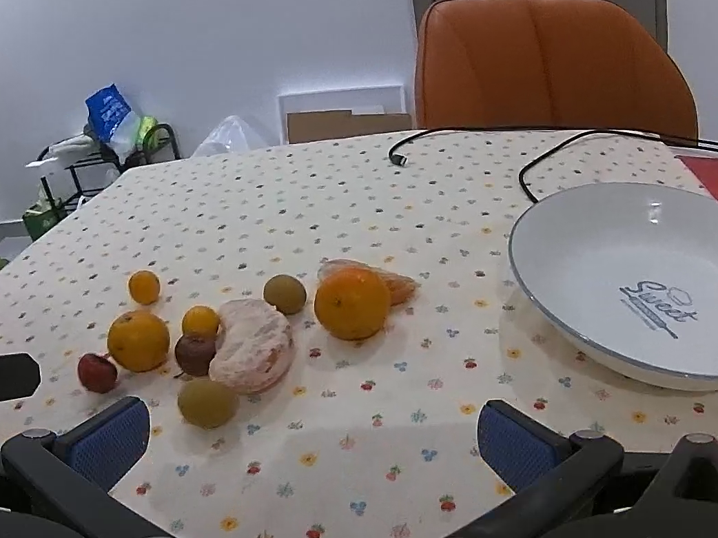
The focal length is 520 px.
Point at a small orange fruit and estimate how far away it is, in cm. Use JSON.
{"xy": [351, 298], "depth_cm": 28.3}
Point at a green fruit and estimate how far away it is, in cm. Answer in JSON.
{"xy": [282, 292], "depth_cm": 32.6}
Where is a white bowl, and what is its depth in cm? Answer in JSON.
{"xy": [669, 286], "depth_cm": 27.4}
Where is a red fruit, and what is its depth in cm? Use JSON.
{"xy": [95, 370], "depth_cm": 28.7}
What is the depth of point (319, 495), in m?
0.212
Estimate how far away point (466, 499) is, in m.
0.198
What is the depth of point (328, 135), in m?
1.775
